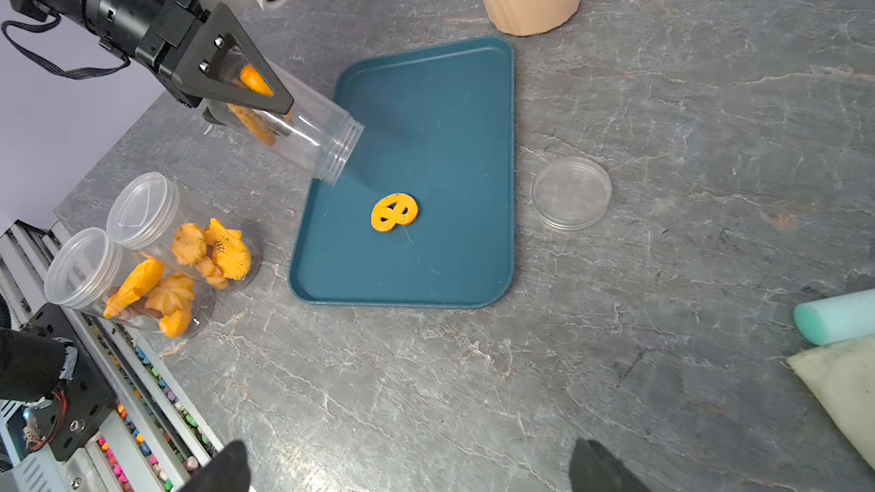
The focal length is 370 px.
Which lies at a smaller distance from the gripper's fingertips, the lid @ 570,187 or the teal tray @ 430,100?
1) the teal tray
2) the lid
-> 2
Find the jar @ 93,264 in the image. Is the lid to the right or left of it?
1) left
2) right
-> 2
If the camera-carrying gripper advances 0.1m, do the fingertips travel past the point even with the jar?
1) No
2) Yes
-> 1
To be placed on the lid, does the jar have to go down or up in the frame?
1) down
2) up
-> 2
